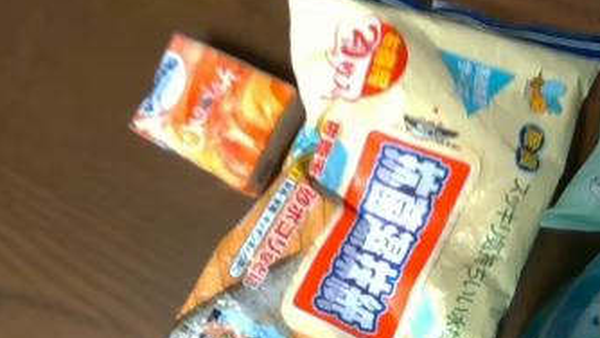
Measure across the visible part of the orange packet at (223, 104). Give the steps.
Real size ≈ 5.1 cm
Opposite edges: (195, 162), (244, 64)
Size in the image = √((244 − 195)² + (162 − 64)²) = 110 px
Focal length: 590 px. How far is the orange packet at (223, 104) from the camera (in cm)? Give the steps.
Distance = focal length × real size / size in the image = 590 × 5.1 / 110 = 27.4 cm
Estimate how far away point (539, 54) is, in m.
0.23
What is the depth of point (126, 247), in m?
0.30
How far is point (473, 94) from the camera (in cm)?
22.5
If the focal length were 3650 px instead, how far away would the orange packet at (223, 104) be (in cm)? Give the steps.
Distance = focal length × real size / size in the image = 3650 × 5.1 / 110 = 169.2 cm
